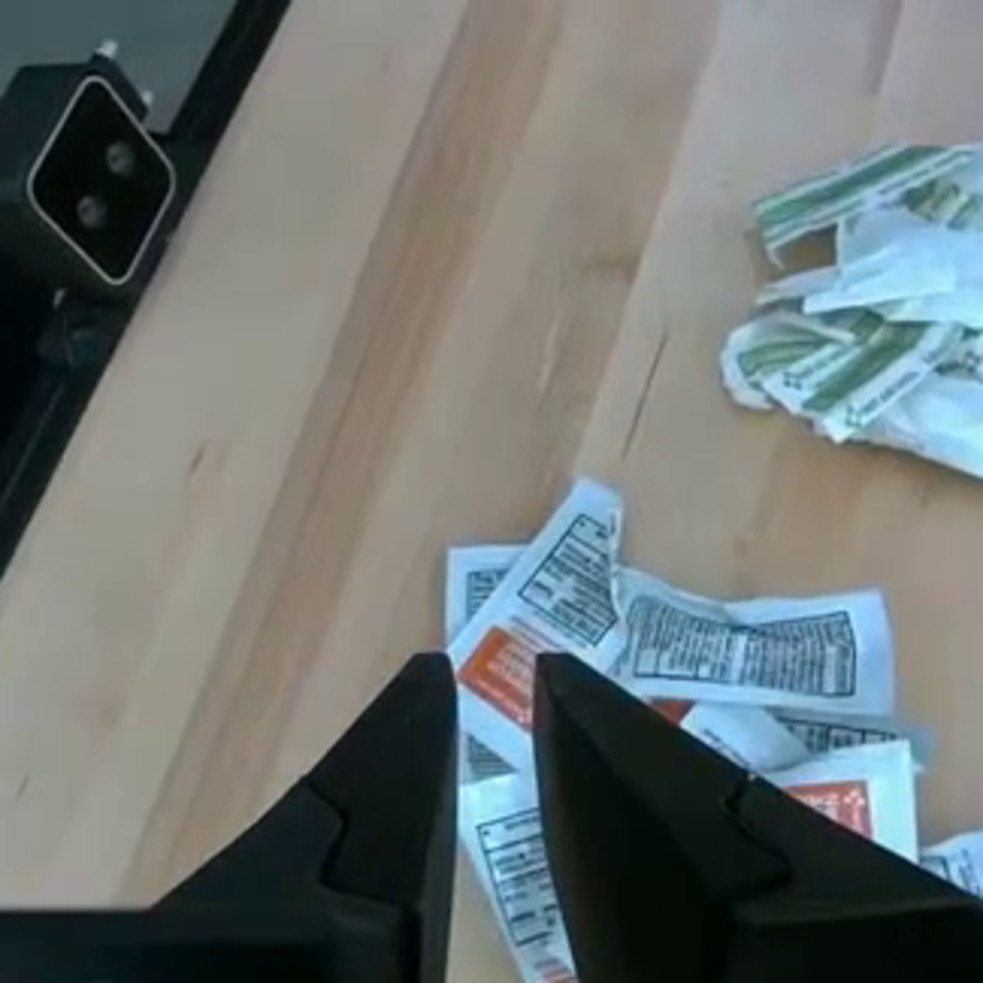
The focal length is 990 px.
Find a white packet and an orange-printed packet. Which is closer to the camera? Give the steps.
White packet: at (981, 860), depth ~ 17.8 cm
Orange-printed packet: at (542, 615), depth ~ 21.6 cm
Comparison: 17.8 < 21.6
Closer: white packet
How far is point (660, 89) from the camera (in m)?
0.270
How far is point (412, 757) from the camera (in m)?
0.078
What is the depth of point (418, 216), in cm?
27.5
